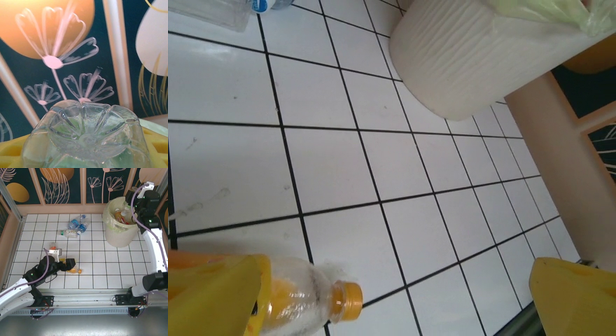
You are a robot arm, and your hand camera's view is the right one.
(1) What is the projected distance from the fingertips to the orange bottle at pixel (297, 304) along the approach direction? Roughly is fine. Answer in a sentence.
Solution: The forward offset of the orange bottle at pixel (297, 304) from the gripper's fingertips along the approach axis is 2 in.
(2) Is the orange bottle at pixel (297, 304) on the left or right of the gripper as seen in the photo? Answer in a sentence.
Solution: To line up with the orange bottle at pixel (297, 304), the gripper must shift left.
